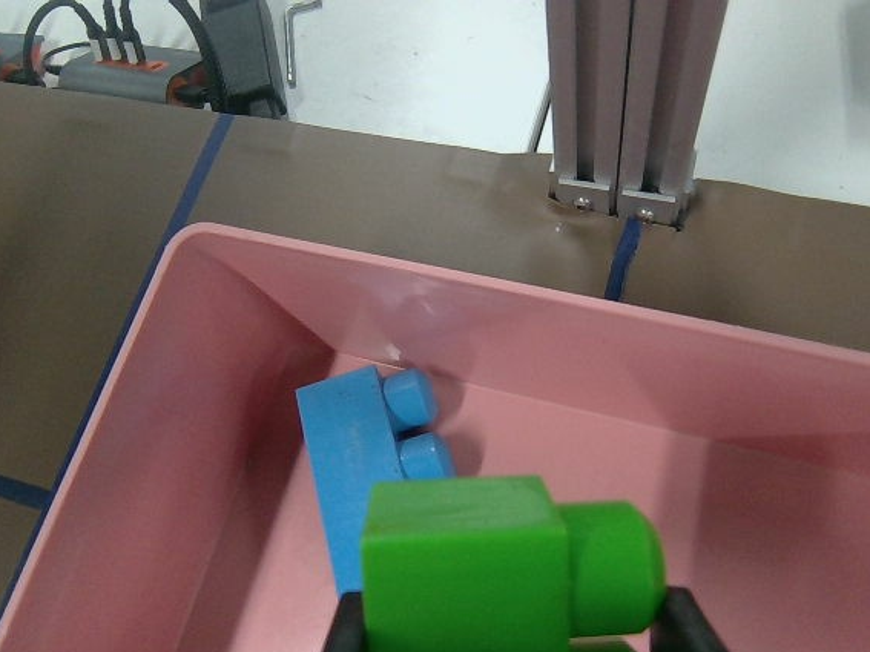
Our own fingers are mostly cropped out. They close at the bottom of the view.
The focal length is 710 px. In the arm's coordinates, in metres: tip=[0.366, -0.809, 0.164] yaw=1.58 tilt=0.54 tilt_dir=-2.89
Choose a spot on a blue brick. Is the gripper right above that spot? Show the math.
Blue brick: pixel (356, 413)
Going straight down, the gripper lands at: (512, 625)
Offset right in the picture ~ -0.074 m
Offset up in the picture ~ 0.097 m
Picture right, in the arm's axes = (cos(yaw), sin(yaw)) = (cos(1.58), sin(1.58)) = (-0.009, 1.000)
Picture up, in the arm's axes = (-sin(yaw), cos(yaw)) = (-1.000, -0.009)
Move = offset right * picture right + offset up * picture up = -0.074 * (-0.009, 1.000) + 0.097 * (-1.000, -0.009) = (-0.096, -0.075) m
Goal = tip + move = (0.366, -0.809) + (-0.096, -0.075) = (0.270, -0.884) m
Length of the move = sqrt((-0.096)**2 + (-0.075)**2) = 0.122 m
Lined up (within 0.02 m)? 0.122 >= 0.02, so no
